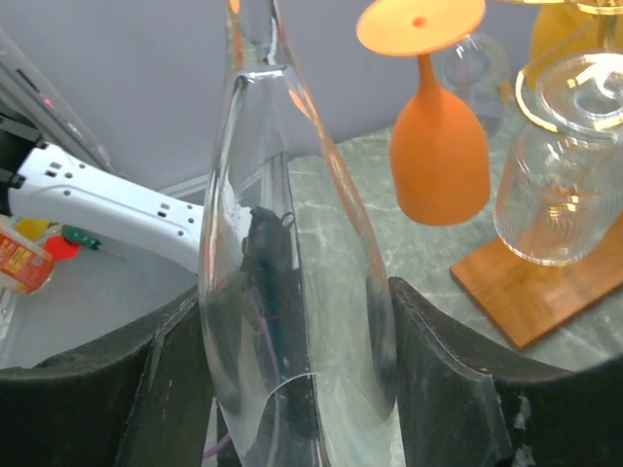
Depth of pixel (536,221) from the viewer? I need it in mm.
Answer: 241
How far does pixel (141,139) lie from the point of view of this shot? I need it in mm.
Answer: 721
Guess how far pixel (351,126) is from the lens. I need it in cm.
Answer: 72.9
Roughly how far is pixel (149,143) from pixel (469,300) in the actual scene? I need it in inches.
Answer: 22.4
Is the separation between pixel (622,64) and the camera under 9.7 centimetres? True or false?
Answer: false
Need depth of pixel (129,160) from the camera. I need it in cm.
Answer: 75.0
